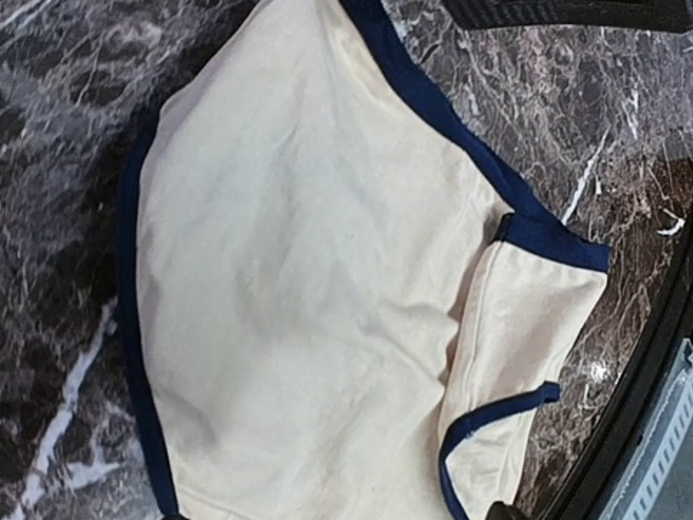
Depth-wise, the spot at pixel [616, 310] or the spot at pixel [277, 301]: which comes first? spot at pixel [277, 301]
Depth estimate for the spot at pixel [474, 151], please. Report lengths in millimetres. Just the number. 215
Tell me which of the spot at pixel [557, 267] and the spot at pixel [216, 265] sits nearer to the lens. spot at pixel [216, 265]
